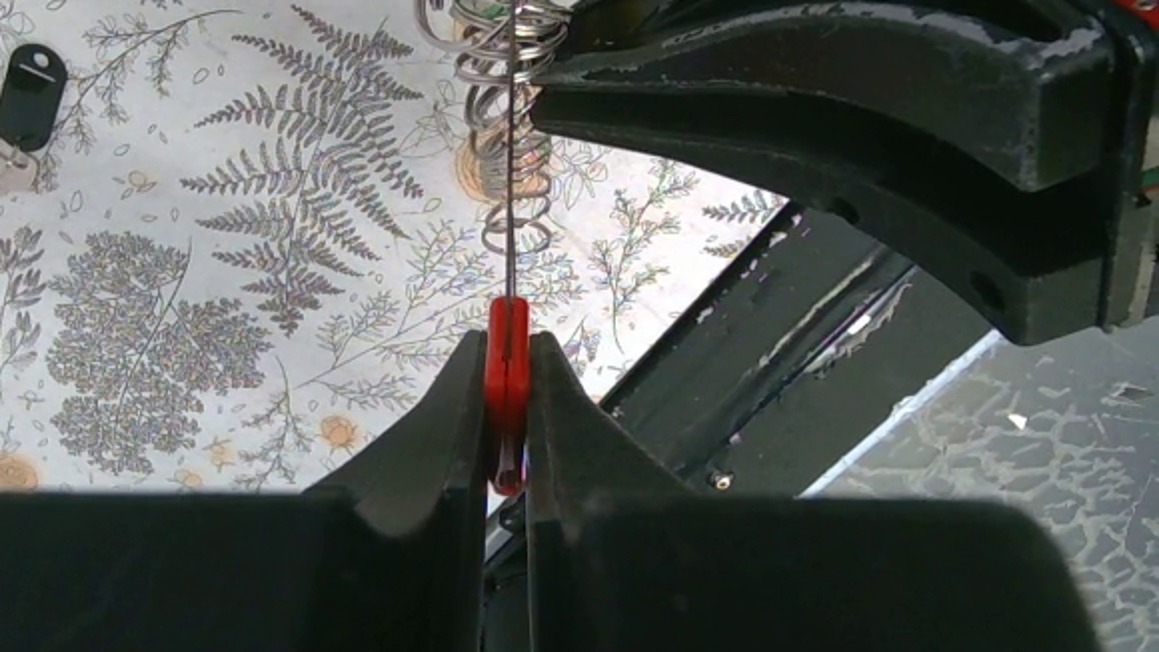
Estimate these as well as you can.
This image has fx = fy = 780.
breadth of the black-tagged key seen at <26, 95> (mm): 22
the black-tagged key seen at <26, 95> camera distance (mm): 316
